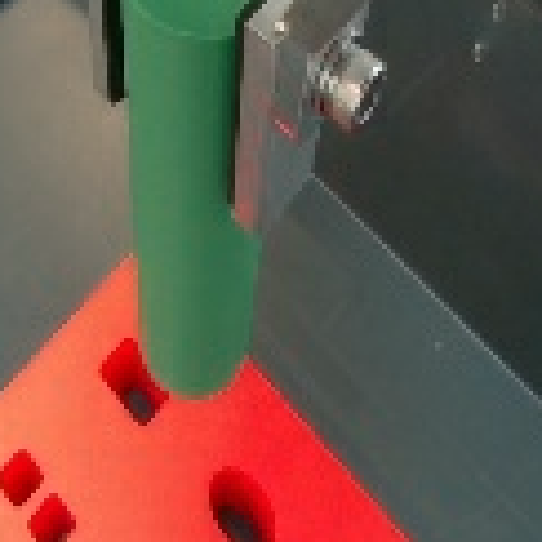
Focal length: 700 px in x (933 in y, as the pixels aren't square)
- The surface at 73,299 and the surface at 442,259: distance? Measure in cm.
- About 22.9cm apart.
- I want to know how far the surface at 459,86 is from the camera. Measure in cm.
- Roughly 37.2cm from the viewpoint.
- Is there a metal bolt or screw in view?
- Yes, there is a shiny metal bolt near the top right.
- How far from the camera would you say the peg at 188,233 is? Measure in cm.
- About 14.7cm.
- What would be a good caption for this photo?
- A gripper holds a green cylinder above a red board with holes in it.
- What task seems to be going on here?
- It looks like a peg is being lined up to go into a hole in a board.
